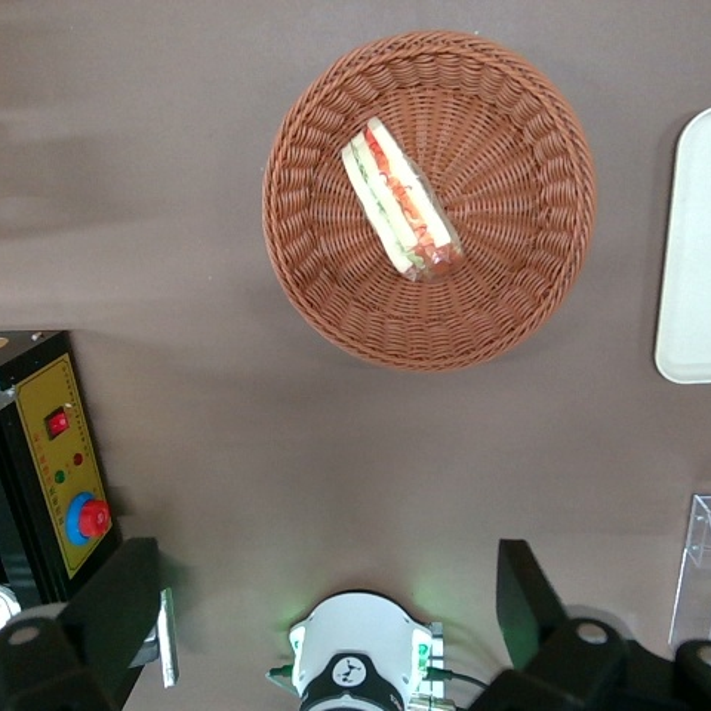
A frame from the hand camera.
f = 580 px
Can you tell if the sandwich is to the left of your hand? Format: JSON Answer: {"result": false}
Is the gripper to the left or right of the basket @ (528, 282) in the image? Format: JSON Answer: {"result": "left"}
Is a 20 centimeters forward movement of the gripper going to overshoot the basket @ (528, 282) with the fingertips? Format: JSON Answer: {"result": false}
